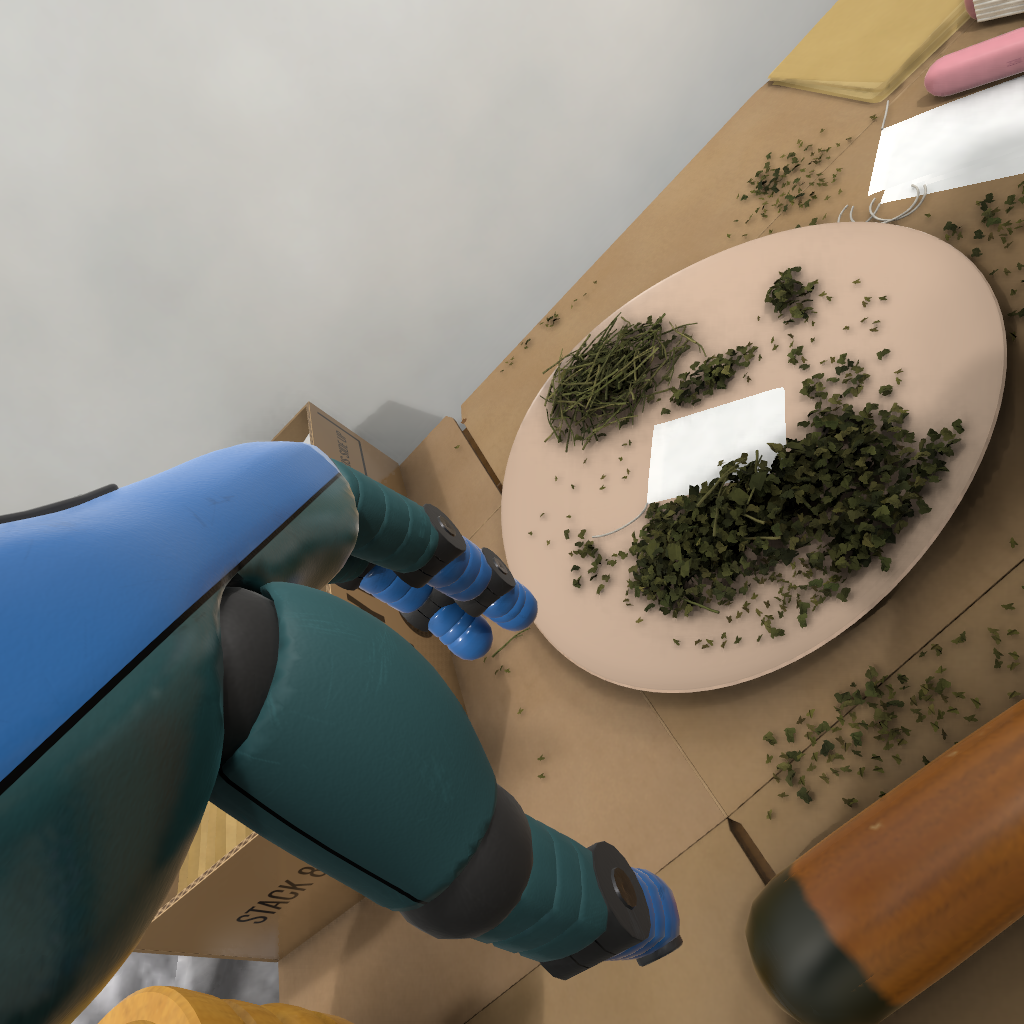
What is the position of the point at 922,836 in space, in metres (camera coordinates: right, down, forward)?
(0.123, 0.097, 0.206)

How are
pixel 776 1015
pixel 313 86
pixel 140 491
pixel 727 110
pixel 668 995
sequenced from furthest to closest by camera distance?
pixel 727 110
pixel 313 86
pixel 668 995
pixel 776 1015
pixel 140 491

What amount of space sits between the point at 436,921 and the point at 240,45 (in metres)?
0.537

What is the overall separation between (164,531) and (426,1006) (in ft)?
1.147

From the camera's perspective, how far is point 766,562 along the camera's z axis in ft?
1.064

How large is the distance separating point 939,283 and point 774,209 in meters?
0.158

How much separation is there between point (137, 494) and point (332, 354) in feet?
1.723

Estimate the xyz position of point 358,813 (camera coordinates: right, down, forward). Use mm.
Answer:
(-19, 36, 83)

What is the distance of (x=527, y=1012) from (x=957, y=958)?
183 millimetres

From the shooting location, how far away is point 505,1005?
0.310m

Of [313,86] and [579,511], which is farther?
[313,86]

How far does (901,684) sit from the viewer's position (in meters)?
0.269

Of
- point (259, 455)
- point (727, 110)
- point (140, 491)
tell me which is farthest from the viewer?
point (727, 110)

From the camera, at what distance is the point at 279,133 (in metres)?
0.486

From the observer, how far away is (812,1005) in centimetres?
20.6

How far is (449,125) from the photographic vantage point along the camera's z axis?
52.2cm

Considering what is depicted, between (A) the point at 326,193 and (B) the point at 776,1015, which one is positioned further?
(A) the point at 326,193

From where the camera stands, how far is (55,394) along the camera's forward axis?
0.528 metres

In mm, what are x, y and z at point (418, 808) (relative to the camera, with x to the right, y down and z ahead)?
(-12, 37, 87)

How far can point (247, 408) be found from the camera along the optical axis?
58.6cm

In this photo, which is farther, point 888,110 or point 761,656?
point 888,110

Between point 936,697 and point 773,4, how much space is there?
56.8cm

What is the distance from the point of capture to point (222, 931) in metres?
0.372
